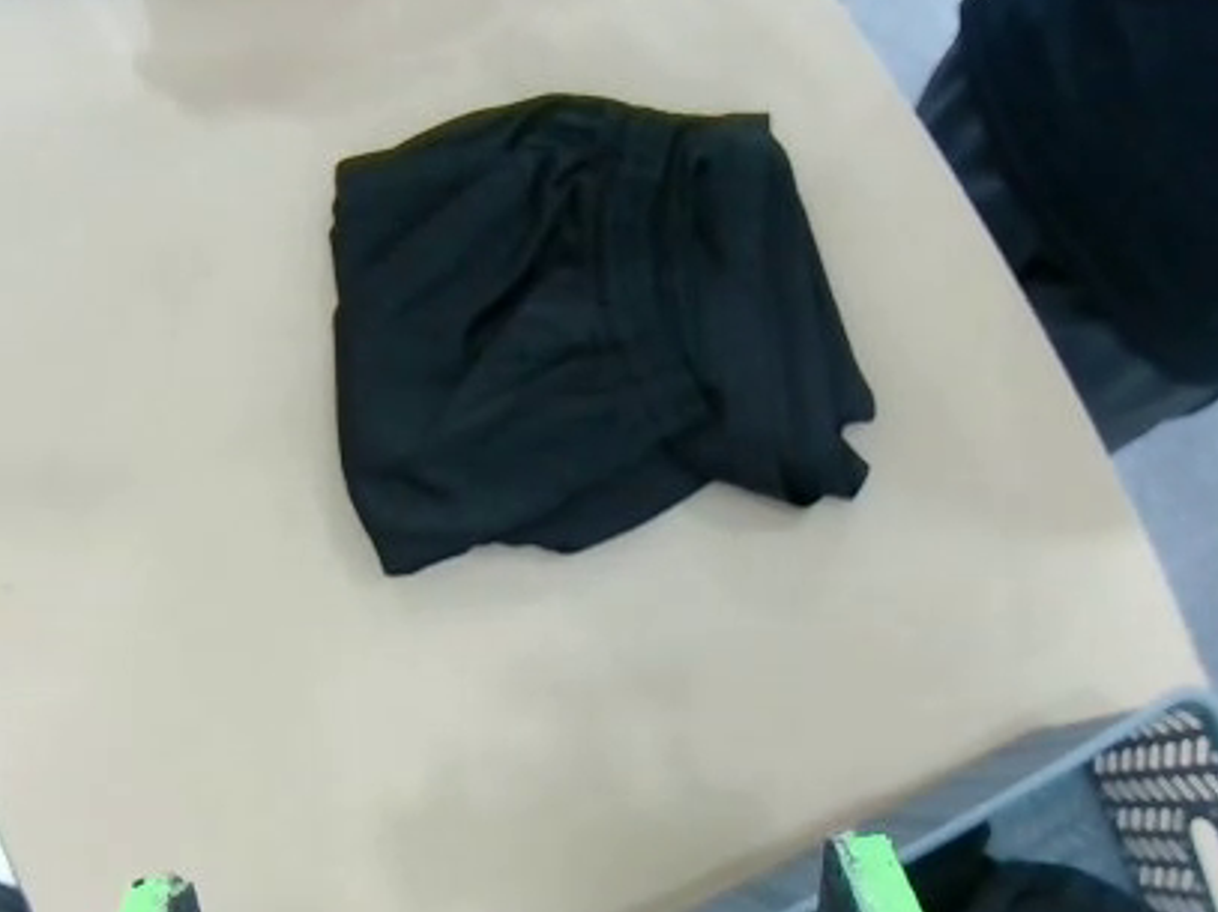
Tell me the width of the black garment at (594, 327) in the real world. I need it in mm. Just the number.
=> 239
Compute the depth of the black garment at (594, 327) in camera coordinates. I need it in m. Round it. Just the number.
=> 0.48
